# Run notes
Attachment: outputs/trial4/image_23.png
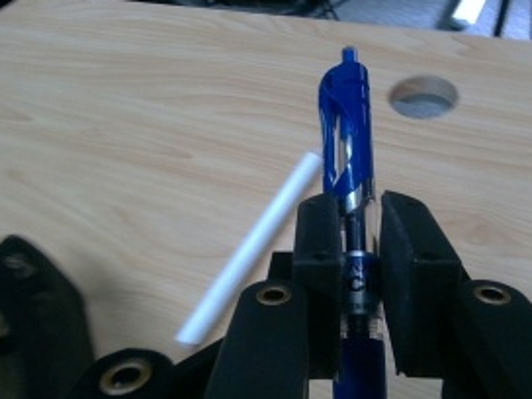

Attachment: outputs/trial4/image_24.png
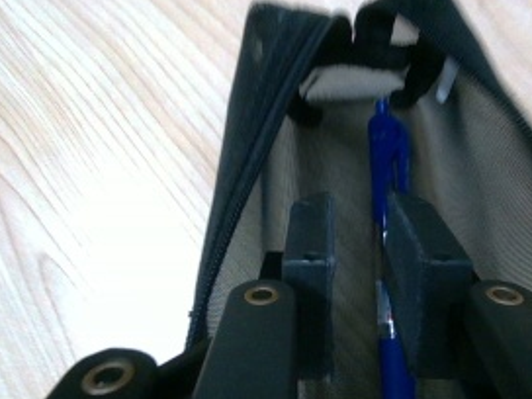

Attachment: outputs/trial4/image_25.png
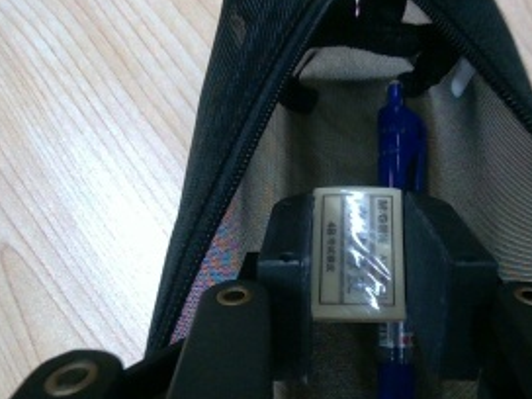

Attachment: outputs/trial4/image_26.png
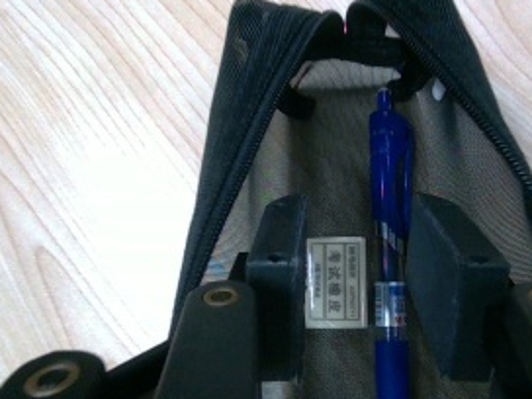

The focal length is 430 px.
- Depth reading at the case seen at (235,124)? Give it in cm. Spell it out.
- eleven centimetres
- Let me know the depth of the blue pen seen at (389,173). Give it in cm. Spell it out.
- fifteen centimetres
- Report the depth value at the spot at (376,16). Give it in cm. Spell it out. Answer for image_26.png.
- thirteen centimetres
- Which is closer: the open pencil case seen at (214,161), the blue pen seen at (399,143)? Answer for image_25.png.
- the open pencil case
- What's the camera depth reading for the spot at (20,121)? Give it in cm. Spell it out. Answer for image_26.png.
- twenty-one centimetres
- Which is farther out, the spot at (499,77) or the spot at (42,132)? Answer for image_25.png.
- the spot at (42,132)
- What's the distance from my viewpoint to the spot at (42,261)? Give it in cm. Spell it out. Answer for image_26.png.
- nineteen centimetres
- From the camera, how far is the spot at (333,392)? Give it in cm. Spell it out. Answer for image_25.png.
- fourteen centimetres
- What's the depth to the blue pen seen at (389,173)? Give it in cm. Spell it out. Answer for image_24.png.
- sixteen centimetres
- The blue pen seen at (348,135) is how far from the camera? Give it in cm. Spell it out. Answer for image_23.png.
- eleven centimetres
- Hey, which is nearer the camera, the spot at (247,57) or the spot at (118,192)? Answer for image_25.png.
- the spot at (247,57)
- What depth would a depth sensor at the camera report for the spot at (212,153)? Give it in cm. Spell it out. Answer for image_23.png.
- thirty-two centimetres
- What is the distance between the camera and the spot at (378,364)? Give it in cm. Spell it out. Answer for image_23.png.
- eight centimetres
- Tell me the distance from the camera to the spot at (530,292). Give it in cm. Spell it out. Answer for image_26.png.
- six centimetres
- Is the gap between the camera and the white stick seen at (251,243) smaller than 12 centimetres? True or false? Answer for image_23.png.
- false
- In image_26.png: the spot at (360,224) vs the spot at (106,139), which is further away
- the spot at (106,139)
